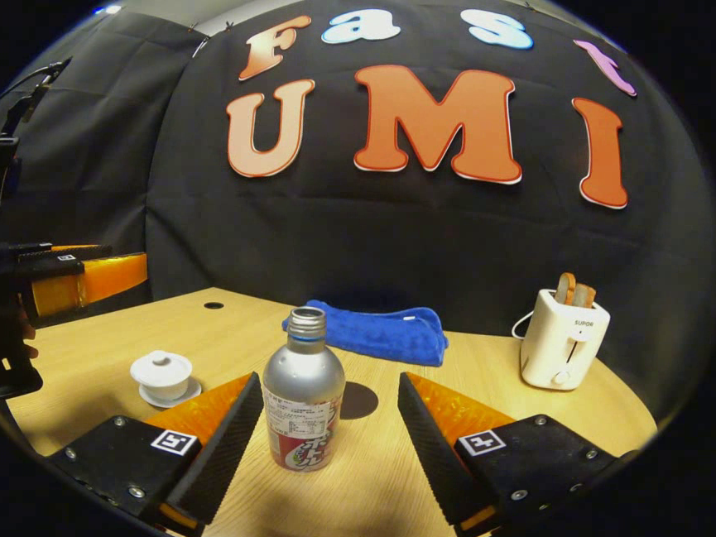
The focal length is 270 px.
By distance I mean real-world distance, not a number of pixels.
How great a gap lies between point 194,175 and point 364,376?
84.9cm

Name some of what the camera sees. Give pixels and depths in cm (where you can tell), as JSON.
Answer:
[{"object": "silver water bottle", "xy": [303, 403]}, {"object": "white toaster", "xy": [564, 339]}, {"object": "folded blue cloth", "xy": [381, 333], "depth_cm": 53.2}, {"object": "dark round coaster", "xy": [360, 400], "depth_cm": 34.4}]

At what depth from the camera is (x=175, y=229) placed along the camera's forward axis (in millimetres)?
784

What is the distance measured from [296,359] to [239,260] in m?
0.66

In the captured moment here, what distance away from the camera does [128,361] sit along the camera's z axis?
308mm

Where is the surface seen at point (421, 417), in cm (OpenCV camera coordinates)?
(3.1, 7.7, 10.3)

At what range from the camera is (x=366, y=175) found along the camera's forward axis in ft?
1.92

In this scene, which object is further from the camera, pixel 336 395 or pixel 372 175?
pixel 372 175

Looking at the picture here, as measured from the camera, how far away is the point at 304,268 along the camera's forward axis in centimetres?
69.0

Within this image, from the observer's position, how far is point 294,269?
0.70m

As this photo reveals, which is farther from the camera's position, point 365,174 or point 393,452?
point 365,174

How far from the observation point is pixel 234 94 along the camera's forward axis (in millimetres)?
626

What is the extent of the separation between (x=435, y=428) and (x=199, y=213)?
90.7 centimetres

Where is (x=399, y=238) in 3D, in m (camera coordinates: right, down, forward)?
(0.096, -0.077, 0.606)

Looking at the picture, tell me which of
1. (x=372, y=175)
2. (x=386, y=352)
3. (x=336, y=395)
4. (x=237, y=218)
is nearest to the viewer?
(x=336, y=395)

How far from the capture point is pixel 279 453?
0.18 m

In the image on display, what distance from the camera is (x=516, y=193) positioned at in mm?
494

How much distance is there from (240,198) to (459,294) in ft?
2.16
